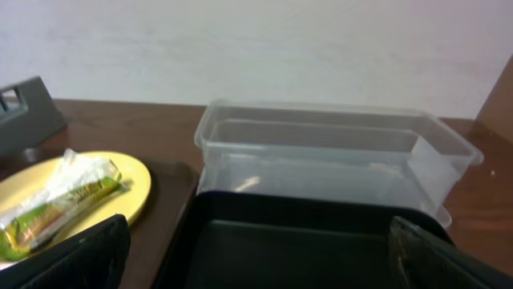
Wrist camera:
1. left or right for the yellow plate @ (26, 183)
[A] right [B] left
B
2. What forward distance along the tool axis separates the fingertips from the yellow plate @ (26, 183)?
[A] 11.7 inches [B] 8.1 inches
B
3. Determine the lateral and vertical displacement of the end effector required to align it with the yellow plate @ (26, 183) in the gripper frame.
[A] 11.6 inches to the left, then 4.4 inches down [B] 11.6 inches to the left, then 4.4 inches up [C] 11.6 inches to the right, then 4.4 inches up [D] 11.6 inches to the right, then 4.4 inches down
A
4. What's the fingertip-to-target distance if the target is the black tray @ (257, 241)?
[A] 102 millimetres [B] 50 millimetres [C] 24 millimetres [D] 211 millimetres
D
